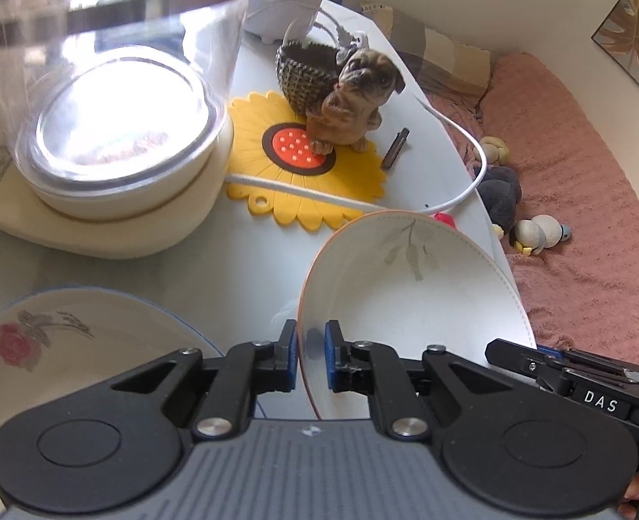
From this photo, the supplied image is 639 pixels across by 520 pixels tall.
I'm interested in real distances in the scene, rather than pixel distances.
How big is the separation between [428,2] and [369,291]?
1.584 meters

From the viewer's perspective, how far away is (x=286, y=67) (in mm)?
279

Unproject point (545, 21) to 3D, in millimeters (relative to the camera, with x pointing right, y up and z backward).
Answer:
(1225, 1264, -1122)

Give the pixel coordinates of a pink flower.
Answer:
(14, 344)

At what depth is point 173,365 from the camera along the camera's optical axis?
0.290ft

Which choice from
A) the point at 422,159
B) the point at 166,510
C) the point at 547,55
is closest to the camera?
the point at 166,510

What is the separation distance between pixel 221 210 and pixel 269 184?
41 millimetres

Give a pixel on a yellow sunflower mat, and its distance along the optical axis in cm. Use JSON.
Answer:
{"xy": [304, 167], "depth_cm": 29.1}

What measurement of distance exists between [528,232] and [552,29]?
50.32 inches

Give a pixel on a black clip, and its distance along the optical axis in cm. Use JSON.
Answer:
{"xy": [394, 147], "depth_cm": 35.1}

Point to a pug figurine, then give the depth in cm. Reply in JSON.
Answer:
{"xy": [353, 100], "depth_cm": 25.8}

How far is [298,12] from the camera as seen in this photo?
1.175 ft

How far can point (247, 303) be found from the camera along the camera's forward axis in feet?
0.720

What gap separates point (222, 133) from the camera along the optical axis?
226 mm

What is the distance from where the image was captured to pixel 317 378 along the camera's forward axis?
15.8cm

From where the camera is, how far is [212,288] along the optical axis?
21.5 cm

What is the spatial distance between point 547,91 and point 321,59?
1.502 metres

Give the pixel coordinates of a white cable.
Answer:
(466, 195)

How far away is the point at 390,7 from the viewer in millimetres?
1117

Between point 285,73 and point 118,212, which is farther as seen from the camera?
point 285,73

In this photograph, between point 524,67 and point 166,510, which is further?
point 524,67

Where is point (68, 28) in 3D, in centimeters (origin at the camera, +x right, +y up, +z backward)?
(-8.5, 7.8, -6.7)
